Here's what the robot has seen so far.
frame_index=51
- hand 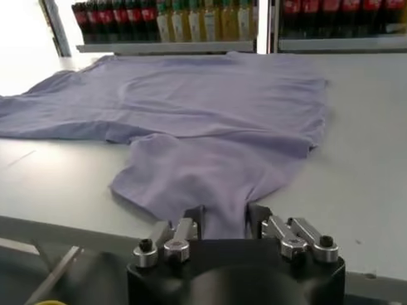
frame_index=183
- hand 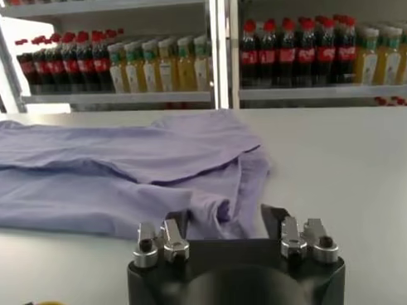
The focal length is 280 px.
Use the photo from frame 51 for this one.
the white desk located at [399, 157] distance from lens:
0.276 m
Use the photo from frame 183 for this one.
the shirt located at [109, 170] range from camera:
0.373 m
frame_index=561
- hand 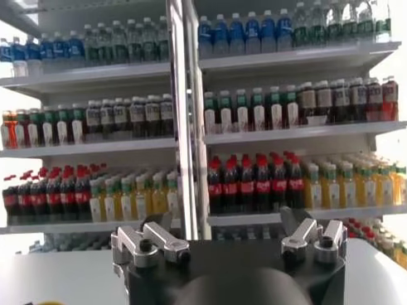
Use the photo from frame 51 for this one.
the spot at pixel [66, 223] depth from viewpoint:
0.257 m
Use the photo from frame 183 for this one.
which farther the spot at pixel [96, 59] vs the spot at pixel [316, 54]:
the spot at pixel [96, 59]
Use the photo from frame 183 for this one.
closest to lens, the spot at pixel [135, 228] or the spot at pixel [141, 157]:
the spot at pixel [135, 228]
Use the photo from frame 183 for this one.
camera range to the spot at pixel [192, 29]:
1.362 m
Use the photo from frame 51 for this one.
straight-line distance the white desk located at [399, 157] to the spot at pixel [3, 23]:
2.578 m
